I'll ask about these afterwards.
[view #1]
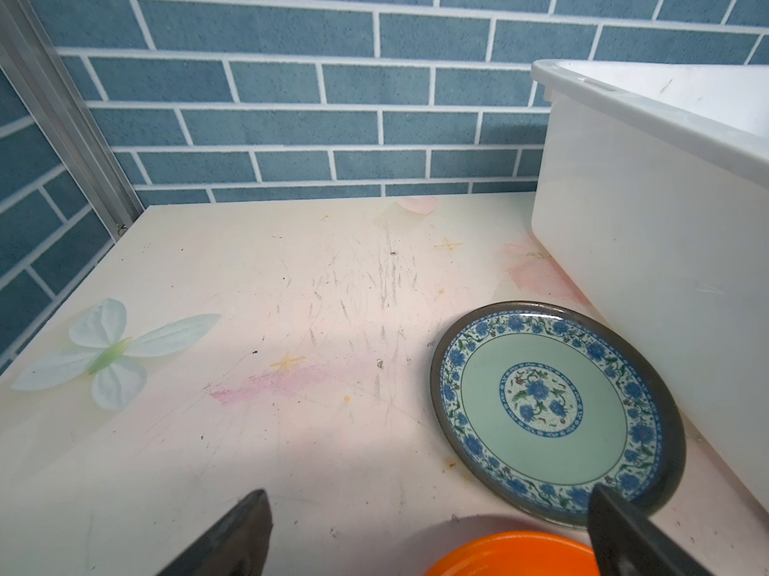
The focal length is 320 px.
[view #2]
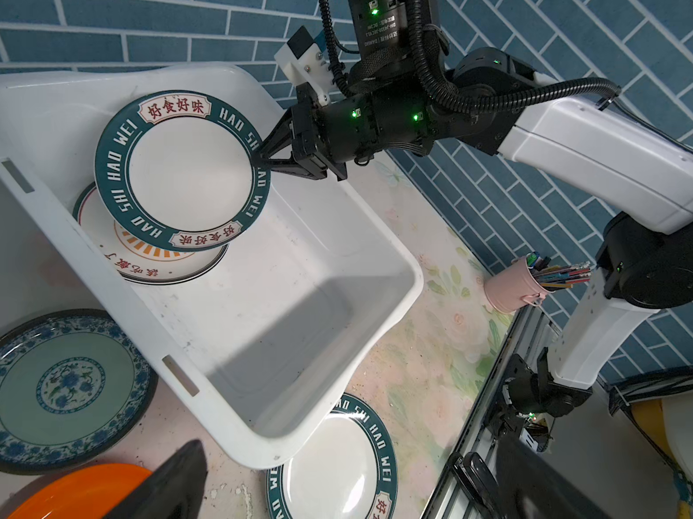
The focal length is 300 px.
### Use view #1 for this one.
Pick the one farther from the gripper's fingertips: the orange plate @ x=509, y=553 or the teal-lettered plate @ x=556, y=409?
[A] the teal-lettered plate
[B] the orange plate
A

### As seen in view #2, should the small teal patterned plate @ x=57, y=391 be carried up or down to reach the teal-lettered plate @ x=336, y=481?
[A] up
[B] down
B

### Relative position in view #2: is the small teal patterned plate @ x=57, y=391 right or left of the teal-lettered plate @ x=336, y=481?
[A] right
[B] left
B

